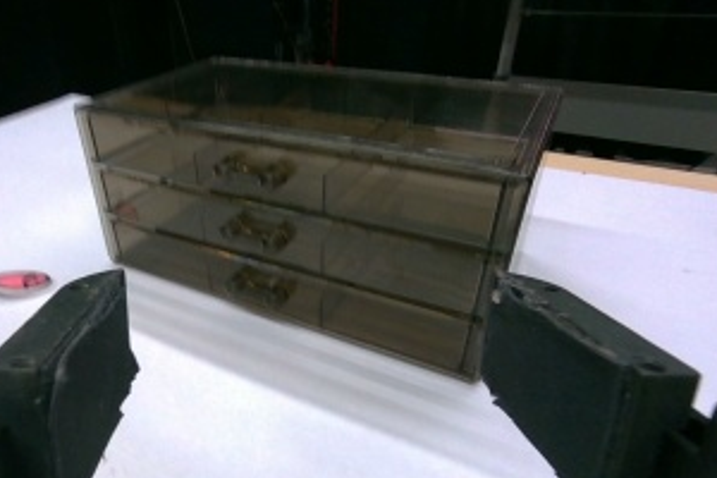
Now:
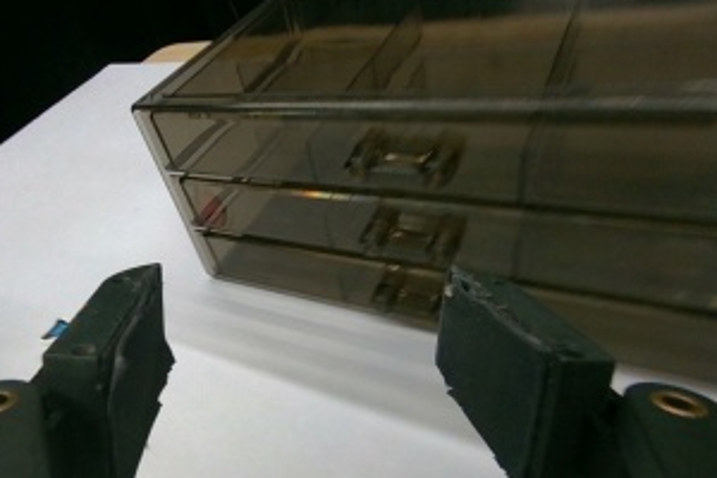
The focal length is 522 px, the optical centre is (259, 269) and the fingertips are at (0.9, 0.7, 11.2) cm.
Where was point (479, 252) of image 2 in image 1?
[299, 249]
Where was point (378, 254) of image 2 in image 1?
[233, 247]
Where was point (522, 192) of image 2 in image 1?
[325, 204]
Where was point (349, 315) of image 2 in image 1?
[209, 299]
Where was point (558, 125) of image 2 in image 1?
[357, 160]
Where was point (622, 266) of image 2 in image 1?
[387, 269]
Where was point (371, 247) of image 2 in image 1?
[227, 237]
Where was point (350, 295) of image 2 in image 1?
[214, 283]
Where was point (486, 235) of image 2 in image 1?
[303, 237]
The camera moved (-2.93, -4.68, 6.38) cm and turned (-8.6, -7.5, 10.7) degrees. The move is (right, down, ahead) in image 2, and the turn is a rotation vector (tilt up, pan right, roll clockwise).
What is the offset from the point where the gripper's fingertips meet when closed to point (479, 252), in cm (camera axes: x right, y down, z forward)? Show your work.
In image 1: (299, 249)
Lens distortion: small
With the camera's turn undone = (299, 249) rotated by (8.6, 7.5, -10.7) degrees = (358, 155)
Shift in x = 358 - 479 = -121 px
Pixels from centre = 358 - 259 = 99 px
Depth = (focal length × move right - pixels from centre × move ahead) / shift = (522 × (-2.93) - 99 × 6.38) / (-121) = (-1529.46 - 631.62) / (-121) = -2161.08 / (-121) = 17.9 cm
Right of the camera = (x - centre x) × depth / focal length = (479 - 259) × 17.9 / 522 = 7.5 cm
Down from the camera = (y - centre y) × depth / focal length = (252 - 269) × 17.9 / 522 = -0.6 cm
From the fingertips = (right, down, depth) - fingertips = (7.5, -0.6, 17.9) - (0.9, 0.7, 11.2) = (6.6, -1.3, 6.7) cm
Between the fingers? no
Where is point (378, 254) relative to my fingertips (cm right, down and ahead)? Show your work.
In image 1: (233, 247)
Lens distortion: small
With the camera's turn undone = (233, 247) rotated by (8.6, 7.5, -10.7) degrees = (290, 167)
Shift in x = 290 - 378 = -88 px
Pixels from centre = 290 - 259 = 31 px
Depth = (focal length × move right - pixels from centre × move ahead) / shift = (522 × (-2.93) - 31 × 6.38) / (-88) = (-1529.46 - 197.78) / (-88) = -1727.24 / (-88) = 19.6 cm
Right of the camera = (x - centre x) × depth / focal length = (378 - 259) × 19.6 / 522 = 4.5 cm
Down from the camera = (y - centre y) × depth / focal length = (254 - 269) × 19.6 / 522 = -0.6 cm
From the fingertips = (right, down, depth) - fingertips = (4.5, -0.6, 19.6) - (0.9, 0.7, 11.2) = (3.6, -1.3, 8.4) cm
Between the fingers? no
